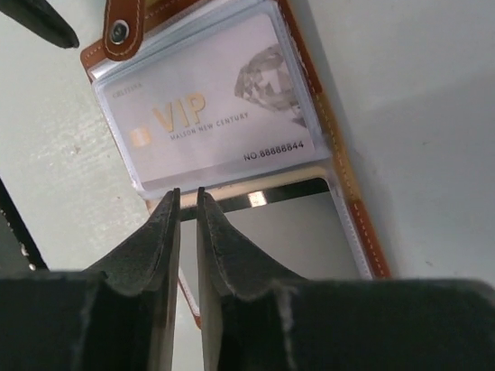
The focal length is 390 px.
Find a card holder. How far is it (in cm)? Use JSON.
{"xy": [184, 52], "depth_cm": 15.4}
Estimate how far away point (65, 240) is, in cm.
25.7
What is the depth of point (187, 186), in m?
0.175
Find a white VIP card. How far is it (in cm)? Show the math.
Pixel: (208, 118)
Endpoints: (183, 40), (234, 180)
Apparent span = √((234 − 183)² + (180 − 40)²) = 149 px
True span ≈ 6.0 cm
Depth = focal length × true span ÷ apparent span = 390 × 6.0 ÷ 149 = 15.7 cm
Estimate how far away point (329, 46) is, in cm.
13.8
